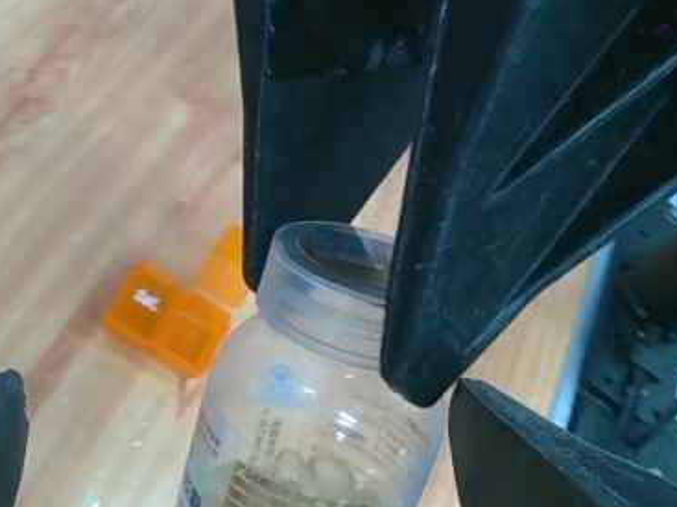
Determine whether pixel (x=201, y=312) is located at a distance greater than 0.2 m from the camera.

Yep.

What's the 3D distance pixel (x=201, y=312) to pixel (x=576, y=319)?

0.281 m or so.

What's the depth of pixel (x=161, y=402) in this frame?

0.394 m from the camera.

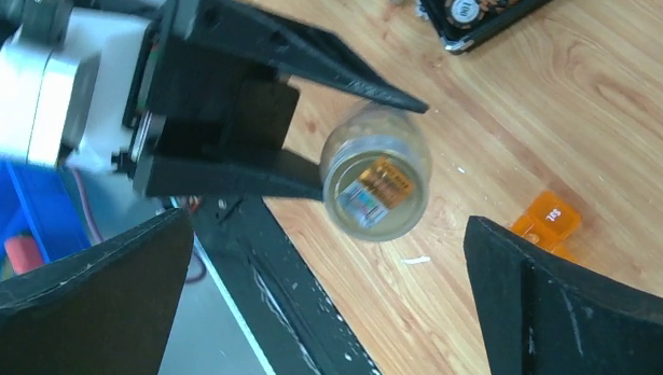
Determine whether pixel (x=515, y=177) is located at a distance greater than 0.33 m from the camera.

Yep.

What's the 3D distance pixel (x=143, y=51) to pixel (x=505, y=33)?

0.383 m or so.

What's the depth of pixel (x=143, y=51) in this frame?

0.201 m from the camera.

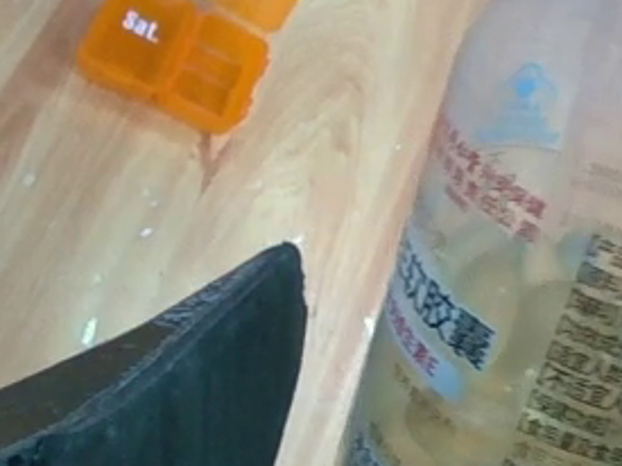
Determine whether pixel (x=331, y=150) is located at a distance greater than 0.2 m from the camera.

Yep.

What's the 3D distance pixel (x=315, y=91) to pixel (x=315, y=363)?

0.108 m or so.

What's the depth of pixel (x=315, y=363) in this frame?

0.373 m from the camera.

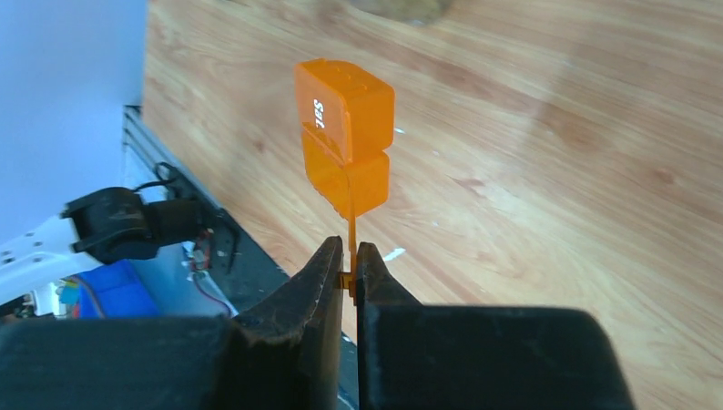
Determine whether pixel (x=444, y=291) is located at a distance greater than 0.16 m from the camera.

Yep.

What's the 3D distance pixel (x=507, y=50) to pixel (x=414, y=4)?

0.069 m or so.

What's the depth of pixel (x=44, y=5) in this frame?

0.565 m from the camera.

